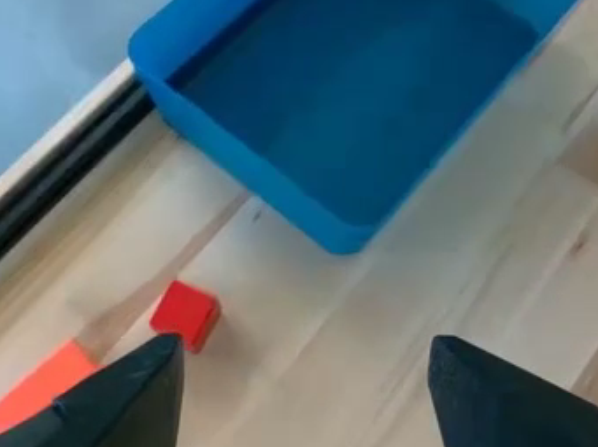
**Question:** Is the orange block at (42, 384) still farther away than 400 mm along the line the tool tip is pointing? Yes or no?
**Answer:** No

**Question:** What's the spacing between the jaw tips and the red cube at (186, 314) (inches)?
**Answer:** 8.4 in

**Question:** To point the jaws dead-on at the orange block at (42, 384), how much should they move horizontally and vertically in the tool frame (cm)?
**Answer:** 12.9 cm left, 10.8 cm down

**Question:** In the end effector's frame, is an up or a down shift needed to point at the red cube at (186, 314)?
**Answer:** Down

